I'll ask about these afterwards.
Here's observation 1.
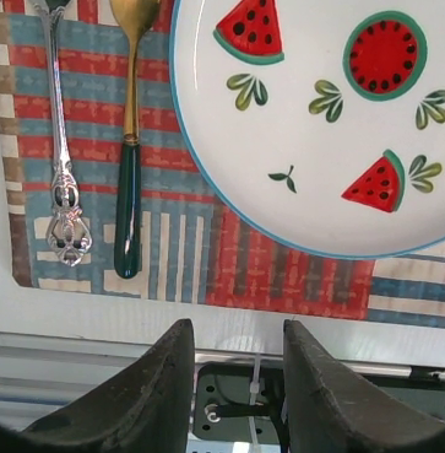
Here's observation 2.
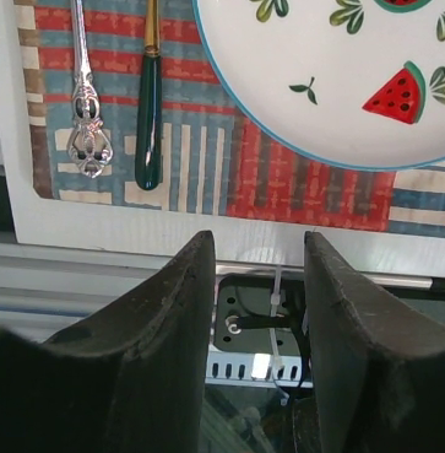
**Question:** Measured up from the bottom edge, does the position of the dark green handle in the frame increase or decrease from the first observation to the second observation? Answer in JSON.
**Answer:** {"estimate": "increase"}

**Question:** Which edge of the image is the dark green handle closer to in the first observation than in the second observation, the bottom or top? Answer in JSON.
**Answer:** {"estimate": "bottom"}

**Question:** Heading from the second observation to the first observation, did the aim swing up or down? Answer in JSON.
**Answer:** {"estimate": "up"}

